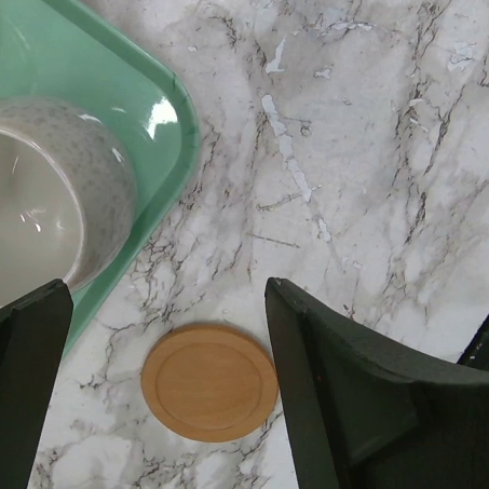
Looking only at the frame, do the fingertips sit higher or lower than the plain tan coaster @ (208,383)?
higher
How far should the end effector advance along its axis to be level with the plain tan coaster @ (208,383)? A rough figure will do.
2 centimeters
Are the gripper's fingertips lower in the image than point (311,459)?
no
